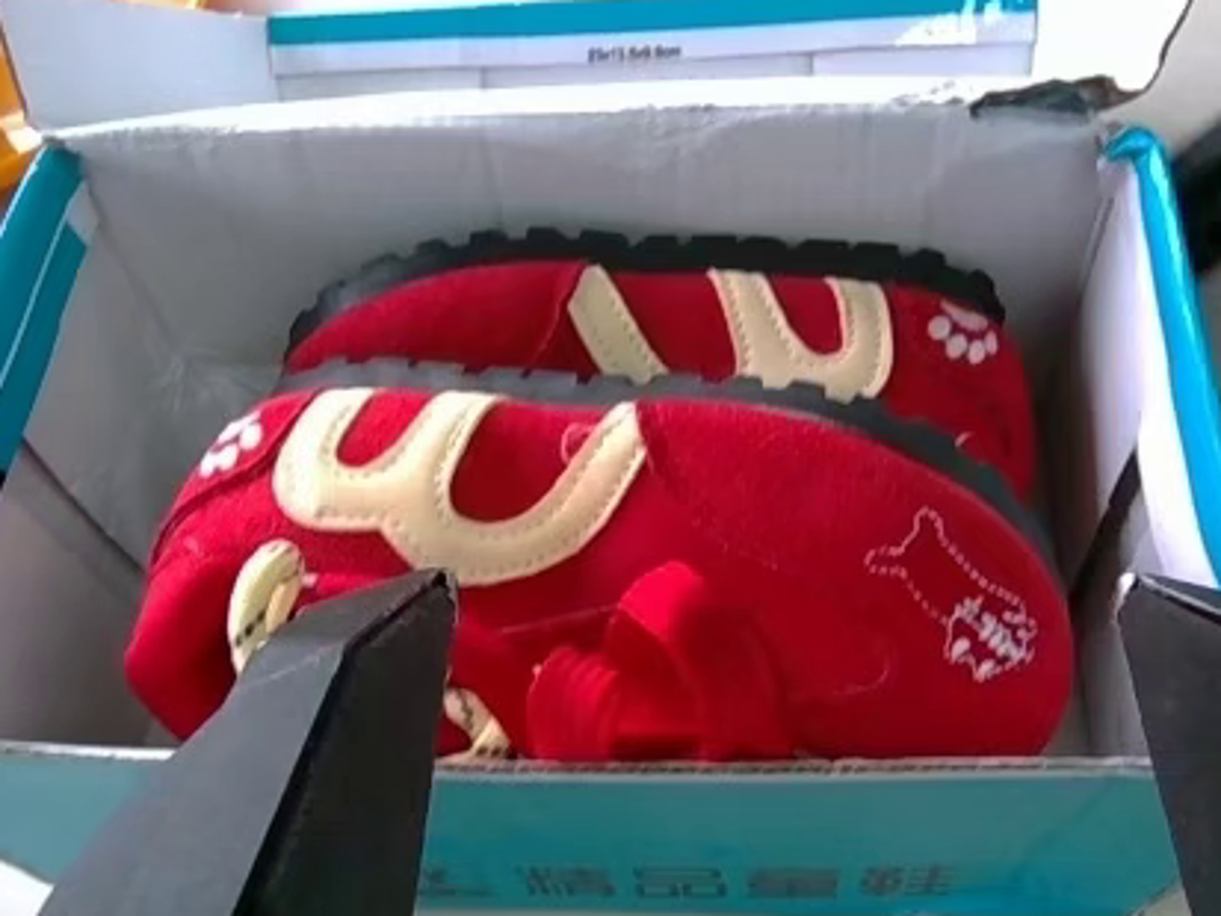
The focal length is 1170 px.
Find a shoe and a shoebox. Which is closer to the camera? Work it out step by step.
Shoe: pixel (740, 568), depth ≈ 17.9 cm
Shoebox: pixel (229, 161), depth ≈ 23.1 cm
Comparison: 17.9 < 23.1
Answer: shoe
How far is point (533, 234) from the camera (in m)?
0.232
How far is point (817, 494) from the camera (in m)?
0.181
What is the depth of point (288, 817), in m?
0.066
